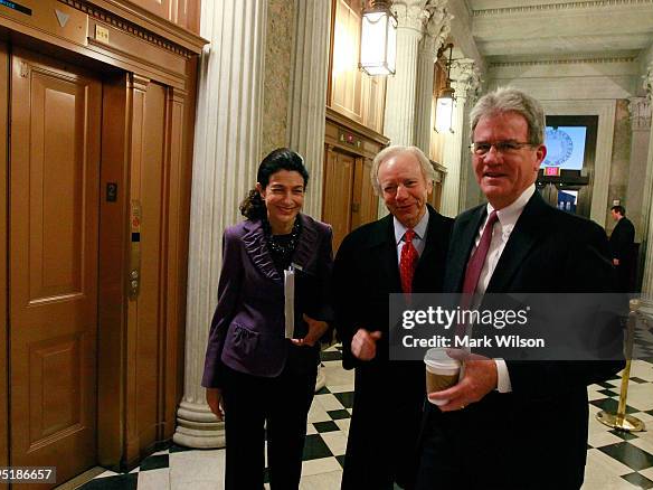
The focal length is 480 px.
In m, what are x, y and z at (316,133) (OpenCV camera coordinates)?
(-0.08, -0.99, 4.25)

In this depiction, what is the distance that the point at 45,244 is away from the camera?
100 inches

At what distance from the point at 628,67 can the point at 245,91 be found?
1478 cm

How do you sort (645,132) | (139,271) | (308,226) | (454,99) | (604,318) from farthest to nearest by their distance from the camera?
(645,132), (454,99), (139,271), (308,226), (604,318)

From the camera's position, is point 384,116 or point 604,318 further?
point 384,116

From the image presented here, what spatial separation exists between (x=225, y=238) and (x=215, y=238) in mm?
1116

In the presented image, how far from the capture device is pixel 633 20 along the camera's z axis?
36.2 ft

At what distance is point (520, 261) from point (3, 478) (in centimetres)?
267

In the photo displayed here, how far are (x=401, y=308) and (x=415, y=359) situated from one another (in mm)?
208

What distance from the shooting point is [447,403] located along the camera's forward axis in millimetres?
1249

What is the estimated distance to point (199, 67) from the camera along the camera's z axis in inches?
126

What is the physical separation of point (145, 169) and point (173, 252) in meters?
0.57

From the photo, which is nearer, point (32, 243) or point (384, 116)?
point (32, 243)

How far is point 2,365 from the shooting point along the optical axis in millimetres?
2369

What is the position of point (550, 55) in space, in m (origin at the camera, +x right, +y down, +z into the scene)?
(6.71, -5.67, 14.32)

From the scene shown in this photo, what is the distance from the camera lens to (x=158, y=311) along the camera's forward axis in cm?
314

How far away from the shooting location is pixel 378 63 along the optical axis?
508 centimetres

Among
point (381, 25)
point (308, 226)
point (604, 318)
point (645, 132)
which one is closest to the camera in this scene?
point (604, 318)

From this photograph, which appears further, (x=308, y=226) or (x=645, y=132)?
(x=645, y=132)

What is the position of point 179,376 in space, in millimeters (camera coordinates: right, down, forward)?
(-1020, 912, 3329)

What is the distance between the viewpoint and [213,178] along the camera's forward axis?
10.4 feet

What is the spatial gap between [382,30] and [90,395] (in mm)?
4280

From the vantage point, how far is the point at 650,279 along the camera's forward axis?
1066 centimetres
